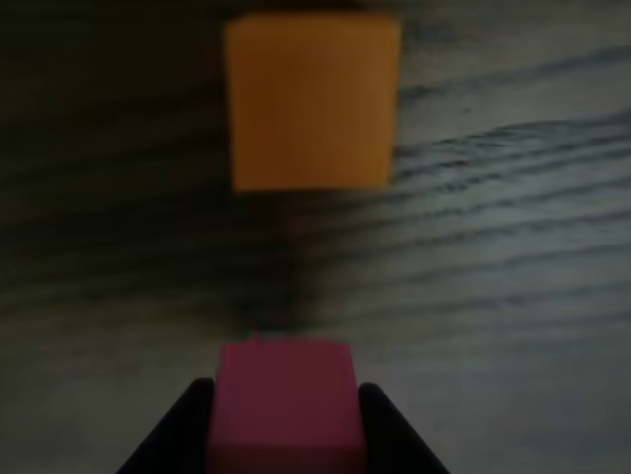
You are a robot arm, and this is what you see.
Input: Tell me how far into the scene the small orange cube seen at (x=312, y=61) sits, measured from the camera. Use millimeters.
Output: Roughly 73 mm from the viewpoint.
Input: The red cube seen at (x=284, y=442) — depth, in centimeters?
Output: 7.8 cm or so.
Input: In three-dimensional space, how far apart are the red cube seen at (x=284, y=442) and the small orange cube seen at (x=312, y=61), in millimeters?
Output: 58 mm or so.
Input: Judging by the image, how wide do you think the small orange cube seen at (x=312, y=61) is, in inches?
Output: I'd say 1.0 in.
